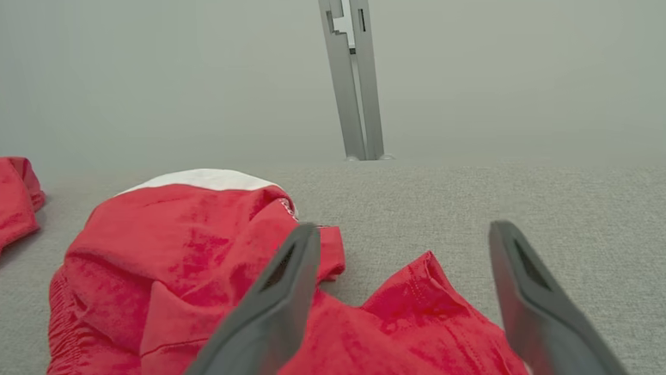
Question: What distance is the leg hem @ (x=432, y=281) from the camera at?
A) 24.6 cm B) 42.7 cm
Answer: A)

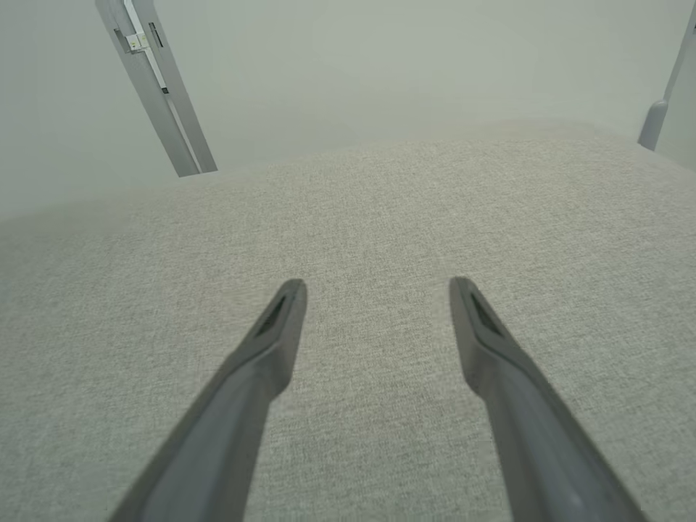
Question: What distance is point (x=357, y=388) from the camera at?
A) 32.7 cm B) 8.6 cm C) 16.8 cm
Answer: C)

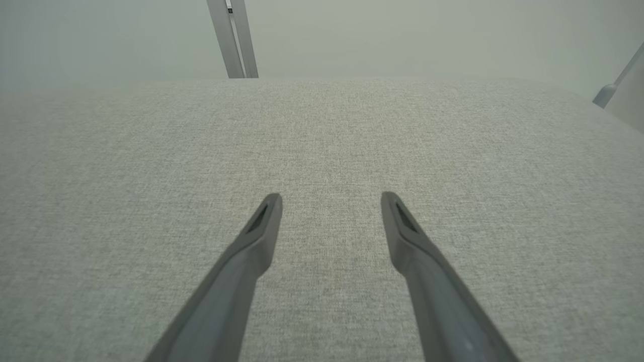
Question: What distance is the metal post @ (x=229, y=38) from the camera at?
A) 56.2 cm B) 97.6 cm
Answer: A)

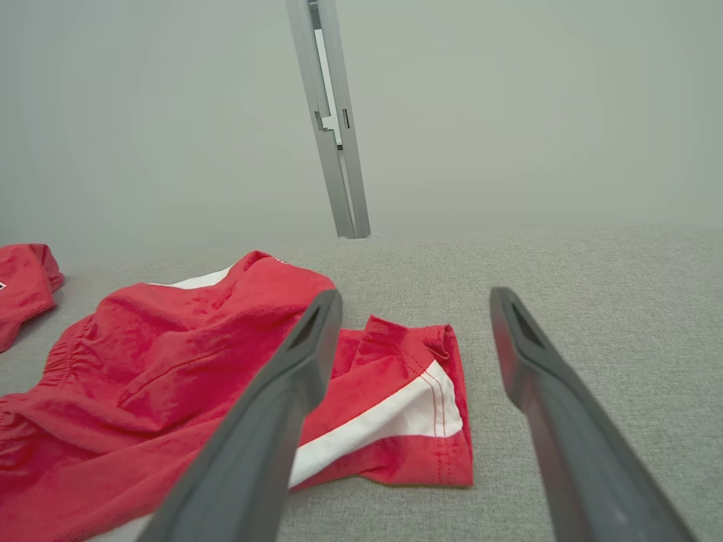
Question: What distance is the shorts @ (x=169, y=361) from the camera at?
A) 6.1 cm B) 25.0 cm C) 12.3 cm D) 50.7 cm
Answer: B)

